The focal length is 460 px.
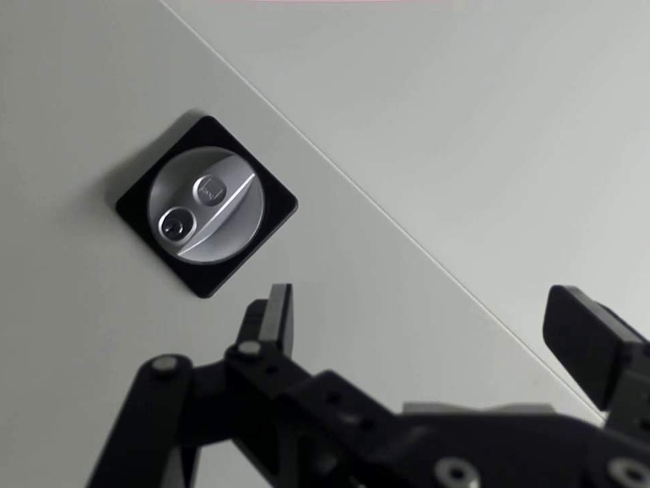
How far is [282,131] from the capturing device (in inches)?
12.62

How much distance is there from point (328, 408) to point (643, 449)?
5.2cm

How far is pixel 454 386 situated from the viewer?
29.7 centimetres

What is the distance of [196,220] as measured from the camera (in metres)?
0.291

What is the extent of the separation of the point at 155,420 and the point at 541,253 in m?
0.289

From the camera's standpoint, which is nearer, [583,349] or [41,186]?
[583,349]

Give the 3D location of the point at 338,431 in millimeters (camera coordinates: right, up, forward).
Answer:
(2, -33, 81)

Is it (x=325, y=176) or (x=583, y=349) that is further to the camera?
(x=325, y=176)

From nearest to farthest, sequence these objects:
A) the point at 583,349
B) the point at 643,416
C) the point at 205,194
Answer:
1. the point at 643,416
2. the point at 583,349
3. the point at 205,194

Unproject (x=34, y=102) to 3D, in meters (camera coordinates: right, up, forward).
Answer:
(-0.201, 0.098, 0.321)

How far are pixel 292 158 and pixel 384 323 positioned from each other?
0.126 meters

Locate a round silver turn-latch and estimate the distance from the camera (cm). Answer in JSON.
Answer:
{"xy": [231, 226], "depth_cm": 29.9}

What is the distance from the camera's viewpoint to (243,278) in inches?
11.85

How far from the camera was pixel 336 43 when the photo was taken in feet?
1.113

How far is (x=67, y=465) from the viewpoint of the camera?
287 millimetres

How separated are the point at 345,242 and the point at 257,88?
133 millimetres

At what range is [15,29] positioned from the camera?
33.1 centimetres

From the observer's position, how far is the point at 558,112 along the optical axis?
32.7cm
